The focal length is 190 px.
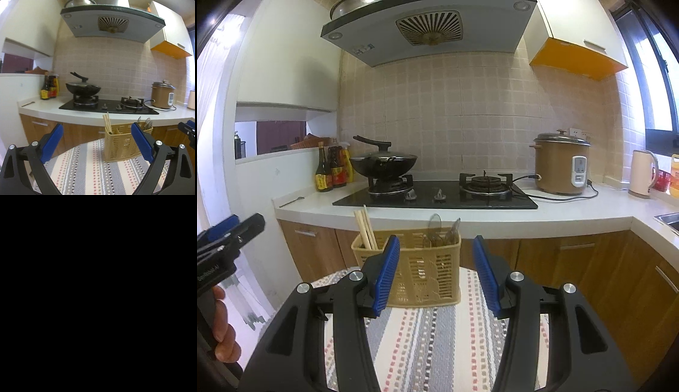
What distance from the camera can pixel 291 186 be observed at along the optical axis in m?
0.732

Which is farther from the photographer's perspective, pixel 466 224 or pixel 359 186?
pixel 359 186

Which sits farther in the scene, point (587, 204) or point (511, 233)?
point (587, 204)

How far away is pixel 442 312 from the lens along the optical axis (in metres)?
0.307

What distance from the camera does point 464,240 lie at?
1.583ft

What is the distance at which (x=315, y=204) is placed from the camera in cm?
66.7

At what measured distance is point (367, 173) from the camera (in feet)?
2.397

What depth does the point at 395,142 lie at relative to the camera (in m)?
1.054

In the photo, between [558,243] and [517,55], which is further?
[517,55]

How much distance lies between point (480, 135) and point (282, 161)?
3.438 ft

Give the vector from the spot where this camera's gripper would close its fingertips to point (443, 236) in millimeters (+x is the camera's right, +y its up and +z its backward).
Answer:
(11, -41, -223)

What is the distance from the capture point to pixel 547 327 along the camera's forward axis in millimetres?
221

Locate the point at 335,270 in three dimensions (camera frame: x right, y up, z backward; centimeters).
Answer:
(-42.0, -30.9, -64.4)

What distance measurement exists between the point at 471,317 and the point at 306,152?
3.473ft

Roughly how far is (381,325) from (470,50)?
1253 millimetres

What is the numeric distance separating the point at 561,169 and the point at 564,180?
4.3 cm

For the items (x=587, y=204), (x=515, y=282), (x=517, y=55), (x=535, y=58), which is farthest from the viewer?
(x=517, y=55)

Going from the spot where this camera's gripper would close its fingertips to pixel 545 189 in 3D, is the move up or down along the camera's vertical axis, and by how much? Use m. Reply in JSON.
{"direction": "up", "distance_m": 0.063}

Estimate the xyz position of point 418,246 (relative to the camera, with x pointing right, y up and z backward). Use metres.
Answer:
(-0.037, -0.099, -0.359)

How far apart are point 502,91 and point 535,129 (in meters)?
0.282

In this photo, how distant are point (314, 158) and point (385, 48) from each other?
746 mm

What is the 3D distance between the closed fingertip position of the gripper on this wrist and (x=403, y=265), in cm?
18.7

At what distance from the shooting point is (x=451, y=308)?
31.6 centimetres

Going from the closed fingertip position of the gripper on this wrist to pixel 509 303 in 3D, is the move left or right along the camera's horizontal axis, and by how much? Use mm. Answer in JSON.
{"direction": "right", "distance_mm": 29}

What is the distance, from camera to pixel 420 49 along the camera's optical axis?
0.831m

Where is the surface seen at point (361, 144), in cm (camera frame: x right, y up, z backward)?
(-48.5, 33.3, -109.5)

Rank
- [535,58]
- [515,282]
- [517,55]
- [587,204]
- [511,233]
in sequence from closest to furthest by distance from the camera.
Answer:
[515,282] < [511,233] < [587,204] < [535,58] < [517,55]
